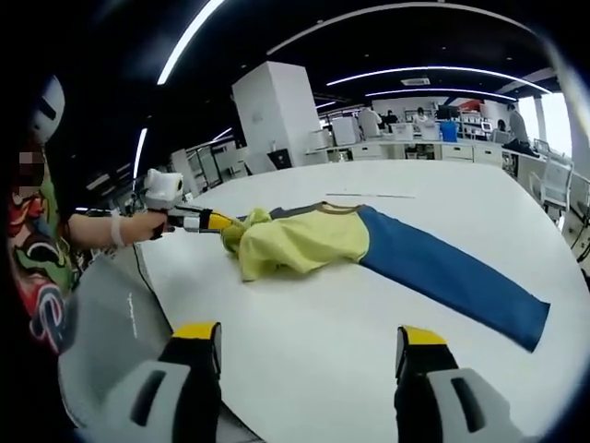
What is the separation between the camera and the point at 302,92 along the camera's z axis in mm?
2890

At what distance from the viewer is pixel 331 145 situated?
2.689 metres

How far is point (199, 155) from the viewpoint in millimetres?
4965

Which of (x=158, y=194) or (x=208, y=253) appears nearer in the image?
(x=158, y=194)

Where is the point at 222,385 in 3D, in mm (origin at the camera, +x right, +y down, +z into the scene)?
(-93, 169, 156)

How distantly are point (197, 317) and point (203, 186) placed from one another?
19.997 ft

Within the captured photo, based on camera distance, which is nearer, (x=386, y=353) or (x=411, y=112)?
(x=386, y=353)

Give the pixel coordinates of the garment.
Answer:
(369,245)

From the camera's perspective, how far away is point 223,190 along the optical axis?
4.645 ft

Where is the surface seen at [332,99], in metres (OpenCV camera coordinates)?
(0.846, -4.306, 5.018)

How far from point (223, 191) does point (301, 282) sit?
51.96 inches

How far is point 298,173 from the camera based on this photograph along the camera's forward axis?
47.60 inches

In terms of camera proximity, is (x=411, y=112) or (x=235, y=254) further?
(x=411, y=112)

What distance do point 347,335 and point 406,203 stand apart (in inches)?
15.11

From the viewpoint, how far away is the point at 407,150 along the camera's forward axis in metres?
4.092

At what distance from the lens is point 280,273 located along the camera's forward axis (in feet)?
1.070

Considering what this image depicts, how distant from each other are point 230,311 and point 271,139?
3243mm

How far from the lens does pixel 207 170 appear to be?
17.197ft

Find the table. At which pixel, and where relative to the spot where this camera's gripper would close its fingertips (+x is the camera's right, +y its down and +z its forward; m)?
[369, 368], offset (0.051, 0.074, 0.022)
